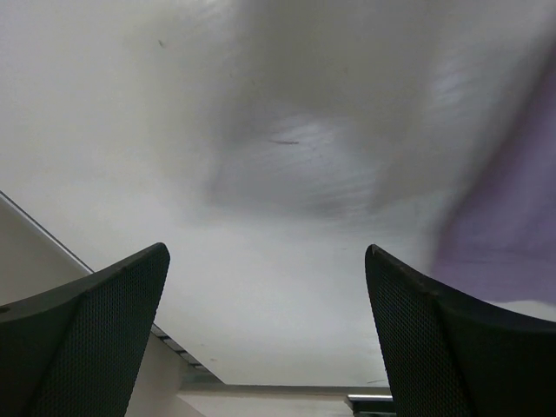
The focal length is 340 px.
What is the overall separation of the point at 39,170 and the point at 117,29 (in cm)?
10.1

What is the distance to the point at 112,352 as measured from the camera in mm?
100

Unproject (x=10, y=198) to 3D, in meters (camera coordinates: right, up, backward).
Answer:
(-0.160, 0.008, -0.202)

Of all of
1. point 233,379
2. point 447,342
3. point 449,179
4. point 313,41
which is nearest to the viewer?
point 447,342

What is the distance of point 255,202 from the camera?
168 millimetres

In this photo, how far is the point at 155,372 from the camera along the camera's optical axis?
1.150 ft

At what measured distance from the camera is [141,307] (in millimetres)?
119

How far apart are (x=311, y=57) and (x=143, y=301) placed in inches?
4.10

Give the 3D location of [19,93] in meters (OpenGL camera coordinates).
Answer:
(-0.114, 0.052, -0.149)

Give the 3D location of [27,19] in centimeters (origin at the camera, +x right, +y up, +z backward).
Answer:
(-9.3, 7.2, -12.6)

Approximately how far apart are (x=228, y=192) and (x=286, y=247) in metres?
0.045

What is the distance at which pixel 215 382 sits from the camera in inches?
14.40

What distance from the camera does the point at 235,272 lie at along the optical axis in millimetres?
211

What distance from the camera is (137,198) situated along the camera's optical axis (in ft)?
0.595

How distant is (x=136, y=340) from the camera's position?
0.117 metres

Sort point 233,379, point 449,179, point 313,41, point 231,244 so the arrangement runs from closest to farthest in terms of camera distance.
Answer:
1. point 313,41
2. point 449,179
3. point 231,244
4. point 233,379

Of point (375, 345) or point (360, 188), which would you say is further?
point (375, 345)

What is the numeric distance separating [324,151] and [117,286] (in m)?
0.091

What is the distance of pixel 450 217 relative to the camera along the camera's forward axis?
0.151 metres

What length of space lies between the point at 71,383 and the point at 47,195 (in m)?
0.150

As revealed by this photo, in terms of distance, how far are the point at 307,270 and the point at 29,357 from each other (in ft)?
0.478

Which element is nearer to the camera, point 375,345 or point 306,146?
point 306,146

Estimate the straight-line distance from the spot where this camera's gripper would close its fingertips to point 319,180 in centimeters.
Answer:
3.9

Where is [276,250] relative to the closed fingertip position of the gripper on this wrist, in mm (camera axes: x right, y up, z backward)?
(5, -5, -40)

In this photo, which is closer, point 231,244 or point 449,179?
point 449,179

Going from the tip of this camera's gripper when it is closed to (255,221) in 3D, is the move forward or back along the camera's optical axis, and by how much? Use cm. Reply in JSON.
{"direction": "forward", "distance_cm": 2.8}

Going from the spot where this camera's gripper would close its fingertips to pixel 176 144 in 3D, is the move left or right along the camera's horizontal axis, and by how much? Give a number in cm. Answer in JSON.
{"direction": "left", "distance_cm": 3.9}
